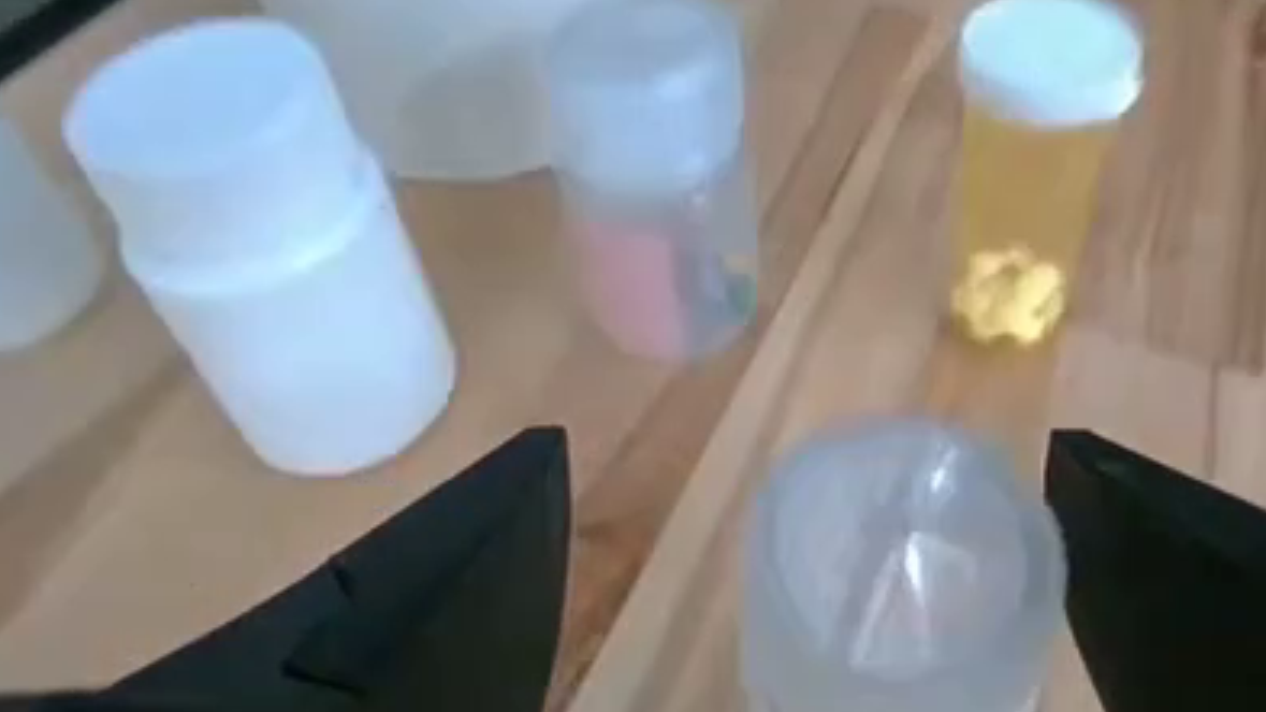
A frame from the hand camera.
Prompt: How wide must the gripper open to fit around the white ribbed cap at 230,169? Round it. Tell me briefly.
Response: The breadth of the white ribbed cap at 230,169 is about 3 centimetres.

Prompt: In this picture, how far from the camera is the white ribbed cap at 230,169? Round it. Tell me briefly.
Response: The range from the camera to the white ribbed cap at 230,169 is 14 centimetres.

